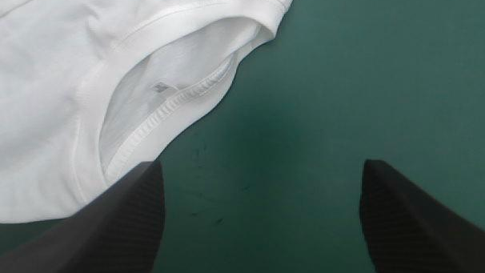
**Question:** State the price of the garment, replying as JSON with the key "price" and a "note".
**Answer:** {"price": null, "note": "The price can't be told from the photo."}

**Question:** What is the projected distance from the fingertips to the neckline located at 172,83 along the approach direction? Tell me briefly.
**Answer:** 17.8 cm in the pointing direction.

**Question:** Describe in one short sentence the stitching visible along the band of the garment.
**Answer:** A line of stitching runs along the edge of the band.

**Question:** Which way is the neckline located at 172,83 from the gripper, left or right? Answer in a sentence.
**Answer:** I'm going with left.

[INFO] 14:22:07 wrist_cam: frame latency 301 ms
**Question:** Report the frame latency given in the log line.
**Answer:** 301 ms

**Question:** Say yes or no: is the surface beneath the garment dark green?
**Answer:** Yes, it's dark green.

